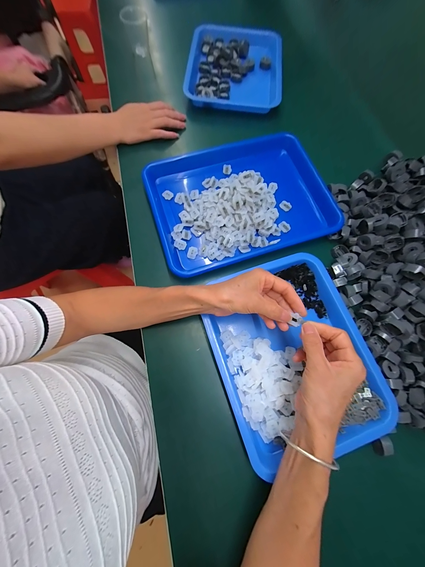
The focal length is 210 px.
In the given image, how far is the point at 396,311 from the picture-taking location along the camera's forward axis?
12.34 inches

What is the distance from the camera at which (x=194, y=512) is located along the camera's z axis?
0.279 m

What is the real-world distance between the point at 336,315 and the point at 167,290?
27.7 cm

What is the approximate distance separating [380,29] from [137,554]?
206.8 cm

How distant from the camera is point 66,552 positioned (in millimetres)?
162

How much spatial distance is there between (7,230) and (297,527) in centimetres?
76.8

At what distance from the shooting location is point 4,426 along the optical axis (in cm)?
17.4

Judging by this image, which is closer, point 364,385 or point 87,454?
point 87,454

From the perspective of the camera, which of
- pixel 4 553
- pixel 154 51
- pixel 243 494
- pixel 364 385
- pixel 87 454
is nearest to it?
pixel 4 553

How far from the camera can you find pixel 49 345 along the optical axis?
27.8cm

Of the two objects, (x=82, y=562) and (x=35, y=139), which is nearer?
(x=82, y=562)

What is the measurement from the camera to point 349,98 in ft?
2.771

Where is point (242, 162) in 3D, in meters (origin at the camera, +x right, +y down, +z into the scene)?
(0.065, -0.262, 0.450)

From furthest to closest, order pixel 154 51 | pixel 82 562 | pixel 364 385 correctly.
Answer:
pixel 154 51 → pixel 364 385 → pixel 82 562

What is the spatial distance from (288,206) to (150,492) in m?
0.569

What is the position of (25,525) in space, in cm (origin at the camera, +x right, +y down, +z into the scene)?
(-13.9, 17.9, 15.4)

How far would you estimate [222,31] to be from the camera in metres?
0.523

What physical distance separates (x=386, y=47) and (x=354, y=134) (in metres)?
0.247

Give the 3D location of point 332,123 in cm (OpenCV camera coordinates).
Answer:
(51.3, -68.6, 89.1)

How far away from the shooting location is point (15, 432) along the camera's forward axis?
0.585ft

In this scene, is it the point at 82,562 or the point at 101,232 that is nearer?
the point at 82,562

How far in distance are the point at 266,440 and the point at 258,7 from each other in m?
1.186

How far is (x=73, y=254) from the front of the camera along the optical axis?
61.3 centimetres
